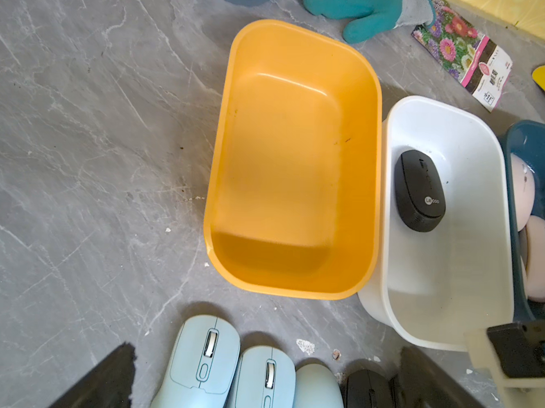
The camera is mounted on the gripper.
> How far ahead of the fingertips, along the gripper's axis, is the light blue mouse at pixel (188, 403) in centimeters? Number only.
6.6
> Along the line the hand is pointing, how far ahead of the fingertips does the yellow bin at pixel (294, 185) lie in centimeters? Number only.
22.8
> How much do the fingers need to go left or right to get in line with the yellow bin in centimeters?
right 3.7
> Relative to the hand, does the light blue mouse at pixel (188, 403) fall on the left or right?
left
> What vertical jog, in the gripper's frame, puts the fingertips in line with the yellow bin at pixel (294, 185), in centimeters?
down 3.4
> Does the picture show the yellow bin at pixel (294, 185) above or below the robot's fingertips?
above
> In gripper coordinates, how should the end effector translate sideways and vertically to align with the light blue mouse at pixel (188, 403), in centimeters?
left 5.9 / down 14.2
